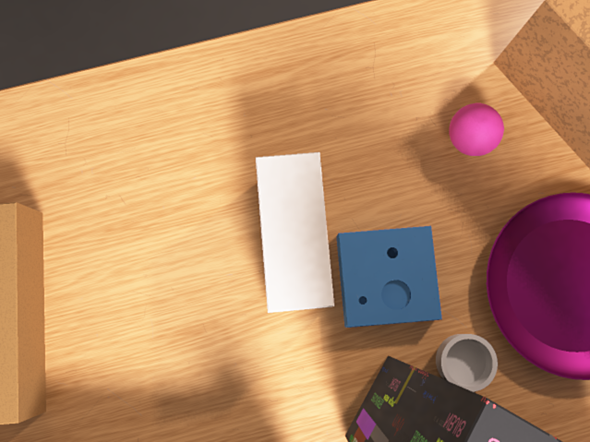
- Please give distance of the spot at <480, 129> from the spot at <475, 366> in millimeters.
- ~174 mm.
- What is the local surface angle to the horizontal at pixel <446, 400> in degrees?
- ~90 deg.
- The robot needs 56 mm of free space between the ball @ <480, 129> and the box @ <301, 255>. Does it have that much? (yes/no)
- Yes.
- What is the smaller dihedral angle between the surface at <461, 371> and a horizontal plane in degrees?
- ~0 deg.
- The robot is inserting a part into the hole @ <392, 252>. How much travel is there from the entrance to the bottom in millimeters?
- ~12 mm.
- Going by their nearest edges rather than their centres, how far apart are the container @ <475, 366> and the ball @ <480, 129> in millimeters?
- ~133 mm.
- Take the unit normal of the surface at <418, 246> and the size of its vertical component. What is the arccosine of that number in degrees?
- ~0 deg.
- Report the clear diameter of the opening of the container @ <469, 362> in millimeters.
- ~34 mm.
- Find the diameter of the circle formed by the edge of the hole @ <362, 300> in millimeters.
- ~6 mm.
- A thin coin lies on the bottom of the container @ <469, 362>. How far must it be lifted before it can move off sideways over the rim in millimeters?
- ~14 mm.
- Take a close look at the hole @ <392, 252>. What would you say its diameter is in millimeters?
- ~8 mm.
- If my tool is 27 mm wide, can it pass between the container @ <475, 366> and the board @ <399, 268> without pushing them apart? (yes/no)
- No.
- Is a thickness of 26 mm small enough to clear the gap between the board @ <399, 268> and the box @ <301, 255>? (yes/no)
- No.
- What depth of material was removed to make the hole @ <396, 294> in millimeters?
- ~3 mm.
